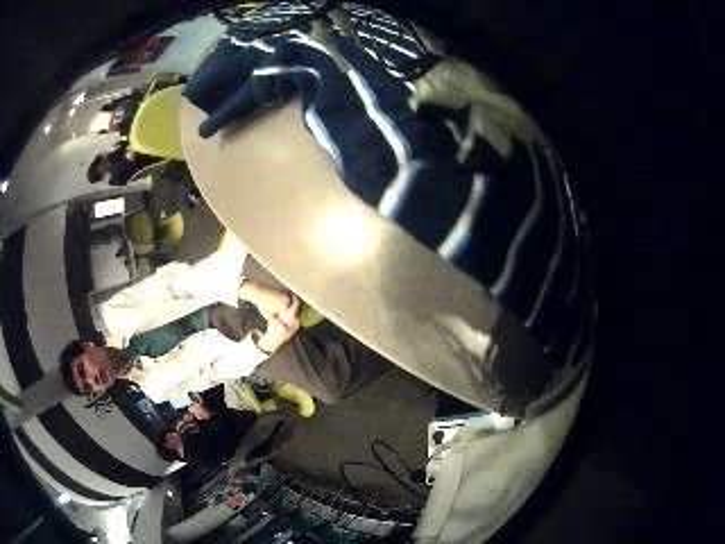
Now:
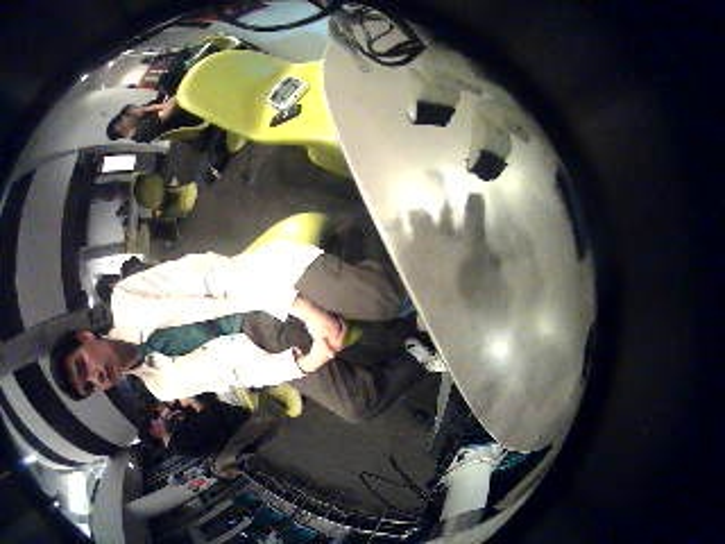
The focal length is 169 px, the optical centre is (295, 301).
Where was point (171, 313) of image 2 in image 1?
[146, 318]
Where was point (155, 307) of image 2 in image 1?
[133, 315]
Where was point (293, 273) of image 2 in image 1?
[238, 262]
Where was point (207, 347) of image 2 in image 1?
[184, 346]
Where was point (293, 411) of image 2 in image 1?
[306, 411]
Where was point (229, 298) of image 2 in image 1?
[191, 296]
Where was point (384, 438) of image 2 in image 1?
[404, 425]
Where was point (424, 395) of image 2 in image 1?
hidden
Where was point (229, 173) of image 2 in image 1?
hidden
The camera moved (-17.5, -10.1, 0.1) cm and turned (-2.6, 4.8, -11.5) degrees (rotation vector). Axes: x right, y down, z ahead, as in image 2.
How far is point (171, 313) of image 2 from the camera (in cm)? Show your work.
Same point in image 1: (146, 318)
Lens distortion: too large to triangulate
Depth ≈ 39.2 cm
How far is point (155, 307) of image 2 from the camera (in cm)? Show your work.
Same point in image 1: (133, 315)
Lens distortion: too large to triangulate
Depth ≈ 36.9 cm
